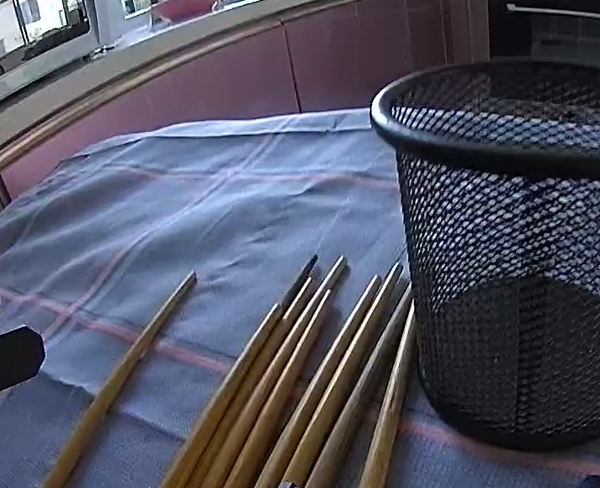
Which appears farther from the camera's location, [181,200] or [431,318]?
[181,200]

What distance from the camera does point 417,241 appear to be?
134 millimetres

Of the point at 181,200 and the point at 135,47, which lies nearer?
the point at 181,200

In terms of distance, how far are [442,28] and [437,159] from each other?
7.193 feet

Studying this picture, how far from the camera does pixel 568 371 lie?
0.122 meters

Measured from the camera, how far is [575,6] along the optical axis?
1.886m

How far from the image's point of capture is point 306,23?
4.047 ft

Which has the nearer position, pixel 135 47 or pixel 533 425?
pixel 533 425

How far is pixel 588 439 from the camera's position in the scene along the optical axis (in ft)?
0.435

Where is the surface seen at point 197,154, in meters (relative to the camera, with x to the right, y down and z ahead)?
(-0.089, -0.077, 0.430)

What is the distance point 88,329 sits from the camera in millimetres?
259

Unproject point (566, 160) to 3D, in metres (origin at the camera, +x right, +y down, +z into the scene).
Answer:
(0.049, -0.018, 0.088)

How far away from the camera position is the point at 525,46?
2.120 metres

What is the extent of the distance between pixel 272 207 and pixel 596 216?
230mm

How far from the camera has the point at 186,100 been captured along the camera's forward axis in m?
0.953

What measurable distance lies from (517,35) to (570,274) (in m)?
2.407
